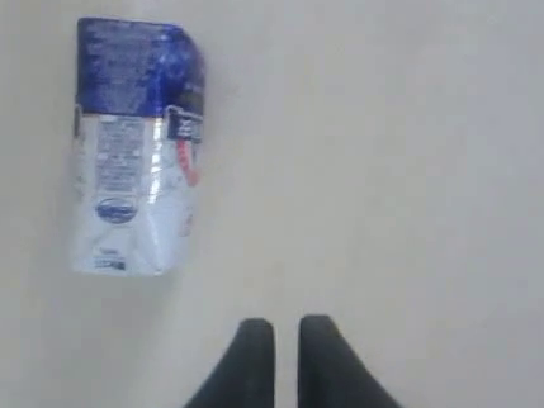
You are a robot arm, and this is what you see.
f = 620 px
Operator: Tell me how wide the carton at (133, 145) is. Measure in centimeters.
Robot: 5
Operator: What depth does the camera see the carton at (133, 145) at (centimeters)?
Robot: 25
